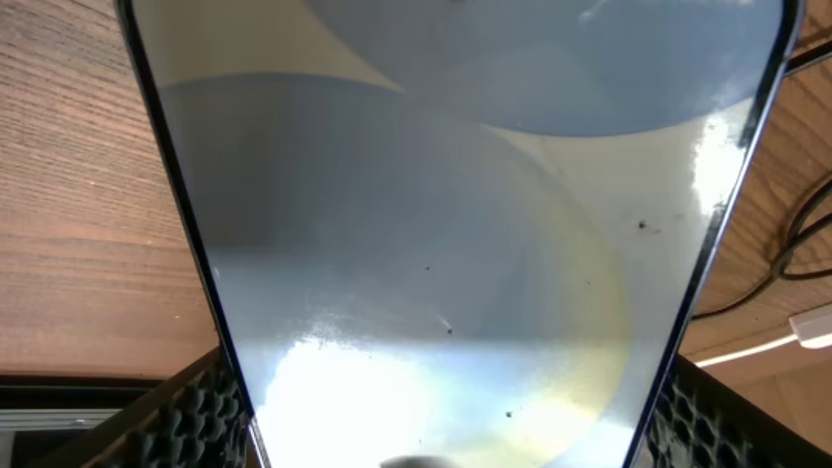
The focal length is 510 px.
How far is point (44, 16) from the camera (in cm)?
11.1
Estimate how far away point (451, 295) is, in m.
0.08
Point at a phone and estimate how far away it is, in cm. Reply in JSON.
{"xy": [459, 104], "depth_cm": 6.2}
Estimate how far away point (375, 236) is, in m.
0.07
